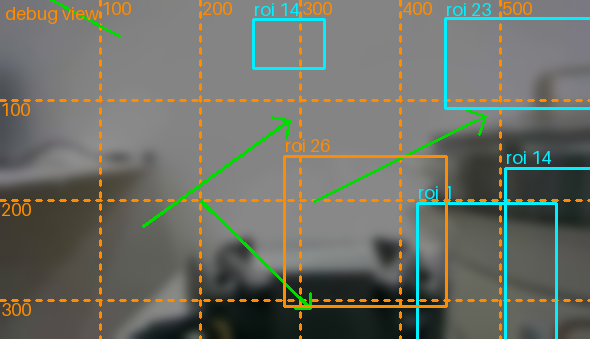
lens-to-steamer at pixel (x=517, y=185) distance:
9 inches
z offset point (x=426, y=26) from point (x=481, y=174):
13 inches
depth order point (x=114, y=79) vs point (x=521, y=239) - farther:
point (x=114, y=79)
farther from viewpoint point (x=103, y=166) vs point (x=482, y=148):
point (x=103, y=166)
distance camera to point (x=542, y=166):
9 inches
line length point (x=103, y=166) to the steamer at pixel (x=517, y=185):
23 inches
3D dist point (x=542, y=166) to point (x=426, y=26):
19 inches
